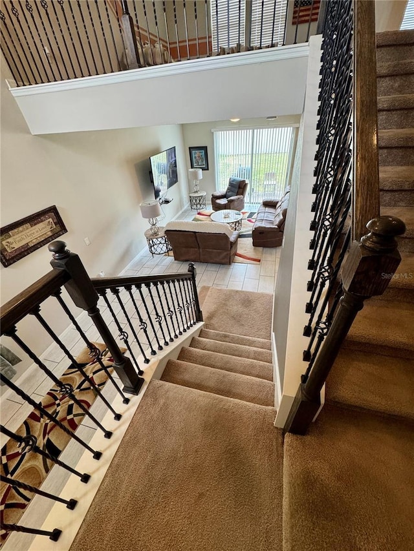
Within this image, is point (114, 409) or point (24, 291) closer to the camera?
point (24, 291)

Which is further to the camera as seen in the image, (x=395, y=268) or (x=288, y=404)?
(x=288, y=404)

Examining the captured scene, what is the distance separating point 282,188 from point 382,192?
6.59 metres

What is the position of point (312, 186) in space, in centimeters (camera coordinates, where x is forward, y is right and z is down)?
(154, 71, -60)

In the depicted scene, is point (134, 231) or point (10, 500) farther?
point (134, 231)

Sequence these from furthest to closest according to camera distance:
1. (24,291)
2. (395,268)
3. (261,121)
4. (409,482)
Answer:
(261,121) → (409,482) → (24,291) → (395,268)

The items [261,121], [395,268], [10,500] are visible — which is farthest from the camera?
[261,121]

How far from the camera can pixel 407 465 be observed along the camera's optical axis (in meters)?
0.97

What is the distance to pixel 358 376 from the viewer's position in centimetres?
108

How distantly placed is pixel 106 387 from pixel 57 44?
3814 millimetres

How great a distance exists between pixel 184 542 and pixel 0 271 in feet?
10.3

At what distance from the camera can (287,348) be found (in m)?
1.15

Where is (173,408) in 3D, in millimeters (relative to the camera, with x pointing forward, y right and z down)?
(1341, -194, 778)

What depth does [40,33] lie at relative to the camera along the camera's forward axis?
2.84 meters

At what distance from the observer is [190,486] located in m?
1.05

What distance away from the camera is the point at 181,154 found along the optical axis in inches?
283

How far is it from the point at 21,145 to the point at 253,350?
370 centimetres

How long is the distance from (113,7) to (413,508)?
20.1 feet

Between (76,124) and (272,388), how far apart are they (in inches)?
136

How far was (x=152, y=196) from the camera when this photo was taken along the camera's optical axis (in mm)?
5746

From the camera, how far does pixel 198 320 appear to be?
3066 millimetres

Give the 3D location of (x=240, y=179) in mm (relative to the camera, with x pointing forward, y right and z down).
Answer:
(6969, 1011, -2905)

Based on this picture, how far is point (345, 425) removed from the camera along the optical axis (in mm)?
1105
